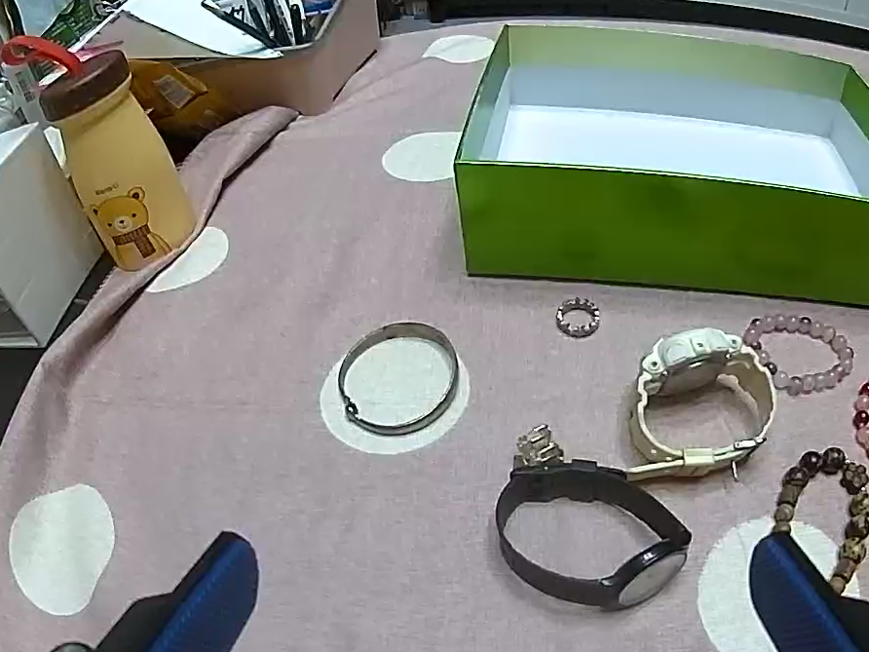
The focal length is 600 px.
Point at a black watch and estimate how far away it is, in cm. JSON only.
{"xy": [541, 475], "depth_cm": 23.5}
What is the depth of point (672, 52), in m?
0.393
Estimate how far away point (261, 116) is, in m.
0.432
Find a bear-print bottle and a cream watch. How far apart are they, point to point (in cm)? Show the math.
Bear-print bottle: pixel (135, 202), depth ≈ 32.0 cm
Cream watch: pixel (687, 360), depth ≈ 24.0 cm
Difference in the image plane ≈ 32.4 cm
Depth difference = 32.0 - 24.0 = 8.0 cm
Straight-line distance = √(difference in the image plane² + depth difference²) = √(32.4² + 8.0²) = 33.4 cm
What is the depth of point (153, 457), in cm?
26.0
